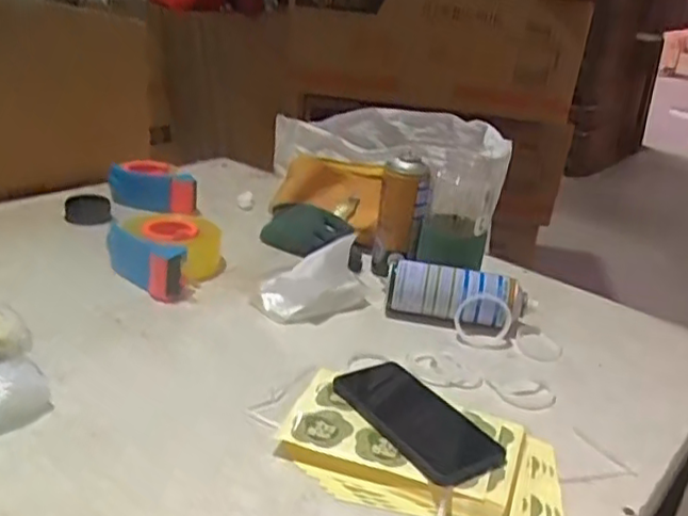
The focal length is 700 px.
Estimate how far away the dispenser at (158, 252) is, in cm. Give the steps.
Edges: (109, 257), (223, 257)
Actual size: about 14.9 cm
Size in the image = 223 - 109 = 114 px
Distance = focal length * actual size / size in the image = 700 * 14.9 / 114 = 91.5 cm
